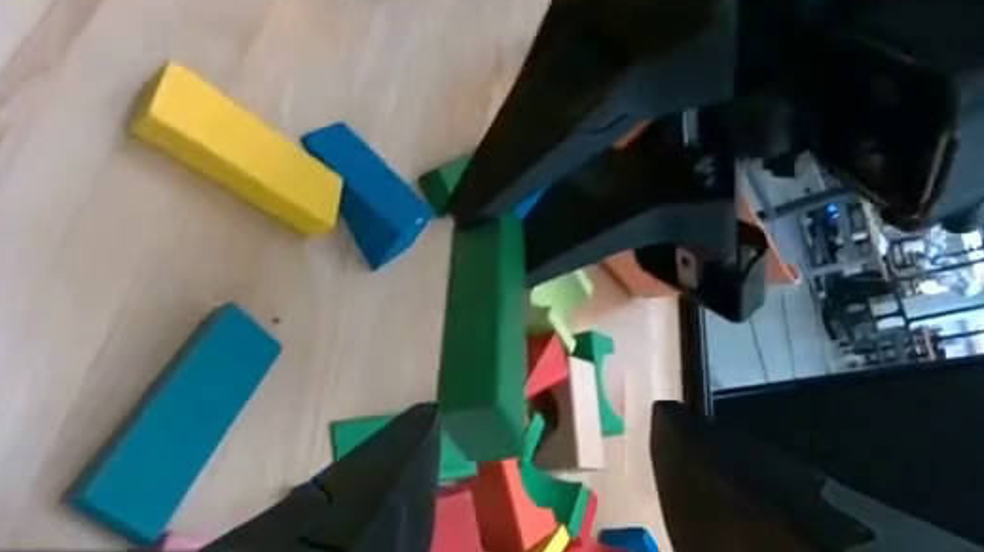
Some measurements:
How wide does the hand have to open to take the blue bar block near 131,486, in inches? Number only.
1

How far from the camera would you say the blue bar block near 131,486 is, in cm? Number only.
16

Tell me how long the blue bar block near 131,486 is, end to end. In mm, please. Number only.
73

